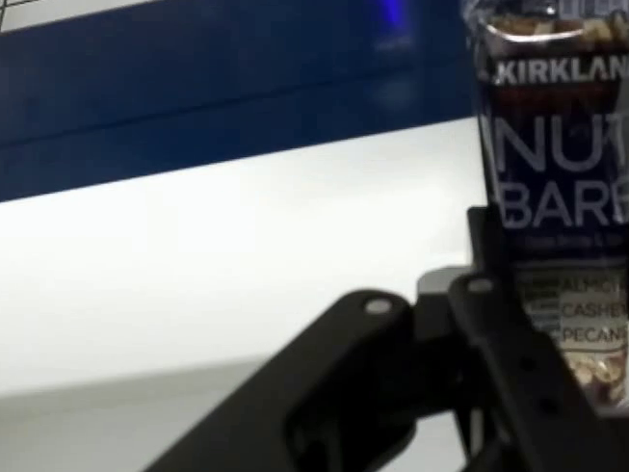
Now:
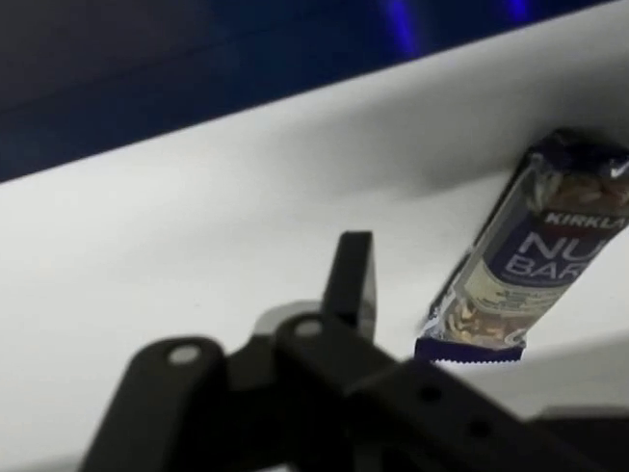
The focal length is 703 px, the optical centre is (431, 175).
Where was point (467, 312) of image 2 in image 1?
hidden
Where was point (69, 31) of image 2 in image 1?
[154, 65]
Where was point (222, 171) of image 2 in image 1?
[266, 186]
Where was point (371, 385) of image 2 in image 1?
on the gripper
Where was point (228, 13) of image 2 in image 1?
[281, 69]
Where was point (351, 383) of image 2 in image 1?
on the gripper
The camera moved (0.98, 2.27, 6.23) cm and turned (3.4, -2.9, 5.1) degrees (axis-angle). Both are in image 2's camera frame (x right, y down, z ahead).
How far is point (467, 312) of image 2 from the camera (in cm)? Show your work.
In image 1: hidden, so can't triangulate
Depth ≈ 24.9 cm
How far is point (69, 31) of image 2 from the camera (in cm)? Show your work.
In image 1: (154, 65)
Lens distortion: small
Without the rotation = (154, 65) rotated by (-3.4, 2.9, -5.1) degrees = (189, 132)
Parallax in x = 189 − 69 = 120 px
Pixels from centre = 189 − 431 = -242 px
Depth = (focal length × move right − pixels from centre × move ahead) / parallax = (703 × 0.98 − (-242) × 6.23) / 120 = (688.94 − (-1507.66)) / 120 = 2196.6 / 120 = 18.3 cm
